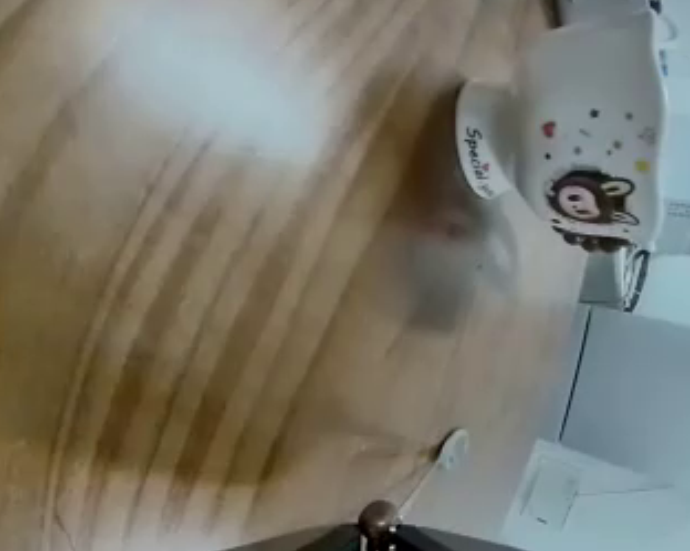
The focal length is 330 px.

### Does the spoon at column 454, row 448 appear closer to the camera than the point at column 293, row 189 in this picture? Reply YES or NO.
NO

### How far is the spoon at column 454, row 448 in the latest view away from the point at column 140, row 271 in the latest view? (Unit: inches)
7.9 inches

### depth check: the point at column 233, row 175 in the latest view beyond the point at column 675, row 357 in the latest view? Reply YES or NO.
NO

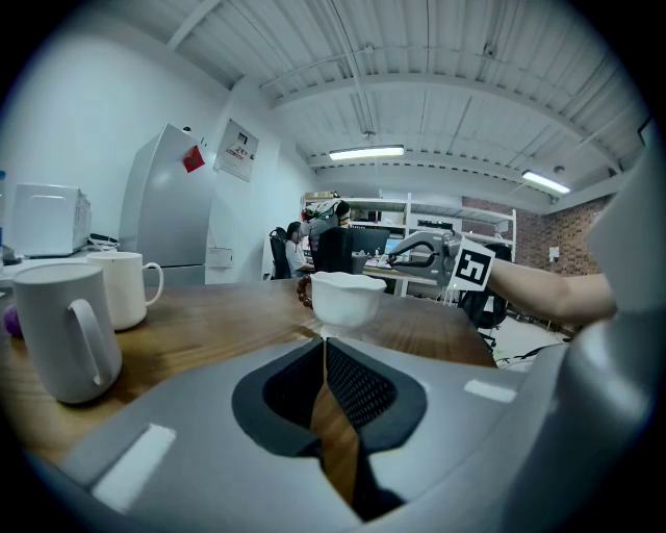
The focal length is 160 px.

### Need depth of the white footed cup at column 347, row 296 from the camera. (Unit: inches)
7.7 inches

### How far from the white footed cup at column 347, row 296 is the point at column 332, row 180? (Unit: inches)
147.7 inches

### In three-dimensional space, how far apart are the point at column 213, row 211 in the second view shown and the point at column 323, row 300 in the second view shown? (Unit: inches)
67.3 inches

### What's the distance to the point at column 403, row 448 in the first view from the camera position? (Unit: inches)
5.9 inches

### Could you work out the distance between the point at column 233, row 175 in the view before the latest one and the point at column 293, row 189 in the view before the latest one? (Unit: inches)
0.8 inches

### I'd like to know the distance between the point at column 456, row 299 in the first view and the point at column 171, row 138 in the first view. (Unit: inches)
5.8 inches

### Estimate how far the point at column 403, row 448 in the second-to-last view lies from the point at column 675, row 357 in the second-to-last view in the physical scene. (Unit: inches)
45.4 inches

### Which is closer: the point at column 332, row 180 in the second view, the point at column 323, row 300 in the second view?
the point at column 323, row 300 in the second view

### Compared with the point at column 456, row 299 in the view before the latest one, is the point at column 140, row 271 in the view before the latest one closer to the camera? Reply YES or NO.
YES

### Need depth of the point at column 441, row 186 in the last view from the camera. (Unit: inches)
100.1 inches

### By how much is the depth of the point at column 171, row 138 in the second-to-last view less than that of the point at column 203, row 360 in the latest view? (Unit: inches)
2.2 inches

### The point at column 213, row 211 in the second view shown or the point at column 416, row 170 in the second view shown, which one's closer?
the point at column 213, row 211 in the second view shown

